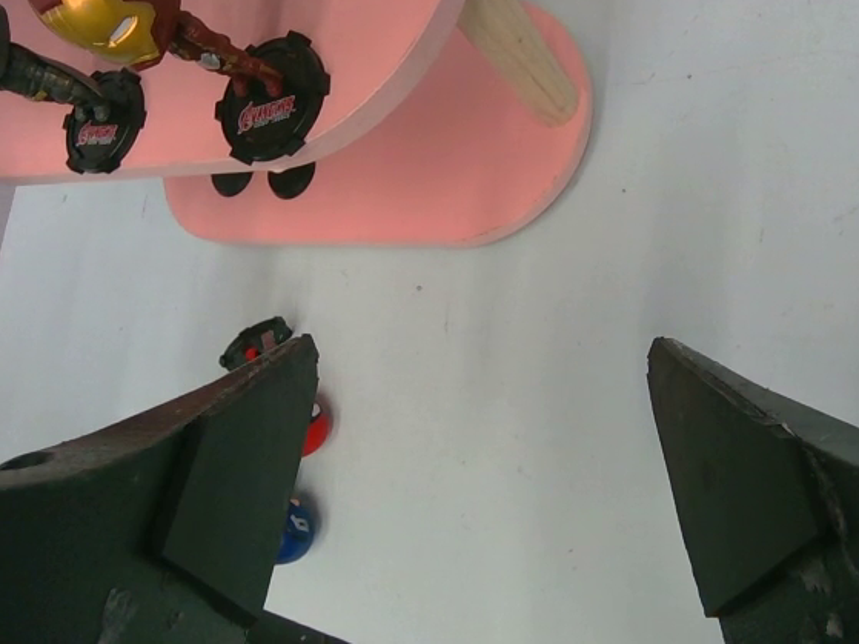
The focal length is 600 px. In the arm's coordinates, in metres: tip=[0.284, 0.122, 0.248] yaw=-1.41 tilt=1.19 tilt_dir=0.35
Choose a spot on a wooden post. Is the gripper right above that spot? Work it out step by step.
Wooden post: at (495, 20)
Going straight down, the gripper lands at: (660, 399)
Gap right in the picture ≈ -0.033 m
Gap up in the picture ≈ 0.165 m
Picture right, in the arm's axes = (cos(yaw), sin(yaw)) = (cos(-1.41), sin(-1.41)) = (0.160, -0.987)
Picture up, in the arm's axes = (-sin(yaw), cos(yaw)) = (0.987, 0.160)
Move = gap right · picture right + gap up · picture up = -0.033 · (0.160, -0.987) + 0.165 · (0.987, 0.160) = (0.158, 0.059) m
Target = tip + move = (0.284, 0.122) + (0.158, 0.059) = (0.442, 0.181) m
Length of the move = √(0.158² + 0.059²) = 0.169 m
Lined up (within 0.02 m)? 0.169 ≥ 0.02, so no
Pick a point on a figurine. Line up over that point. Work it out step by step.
Figurine: at (105, 120)
Going straight down, the gripper lands at: (660, 399)
Gap right in the picture ≈ -0.223 m
Gap up in the picture ≈ 0.133 m
Picture right, in the arm's axes = (cos(yaw), sin(yaw)) = (cos(-1.41), sin(-1.41)) = (0.160, -0.987)
Picture up, in the arm's axes = (-sin(yaw), cos(yaw)) = (0.987, 0.160)
Move = gap right · picture right + gap up · picture up = -0.223 · (0.160, -0.987) + 0.133 · (0.987, 0.160) = (0.096, 0.241) m
Target = tip + move = (0.284, 0.122) + (0.096, 0.241) = (0.380, 0.363) m
Length of the move = √(0.096² + 0.241²) = 0.259 m
Already lined up (within 0.02 m)? 0.259 ≥ 0.02, so no
